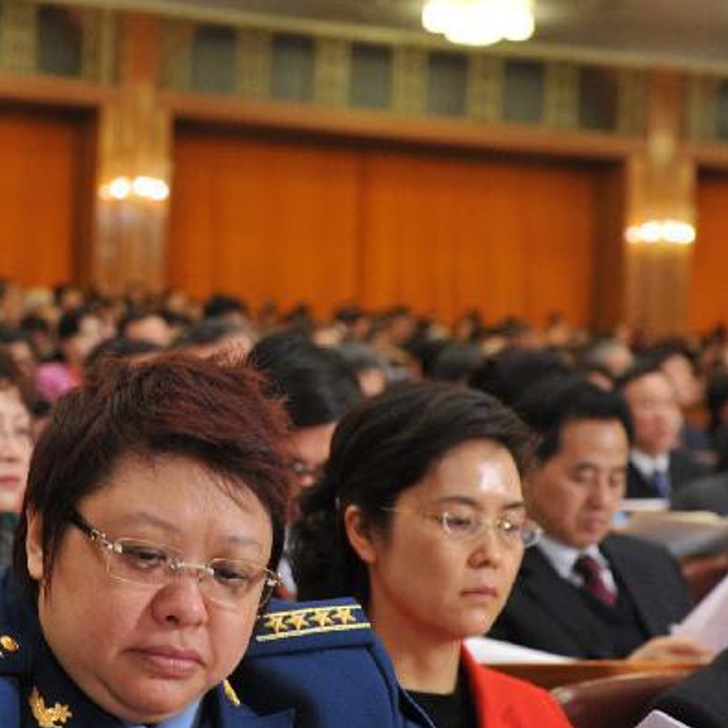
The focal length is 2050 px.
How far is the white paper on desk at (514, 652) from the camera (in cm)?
381.6
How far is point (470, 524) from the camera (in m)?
3.010
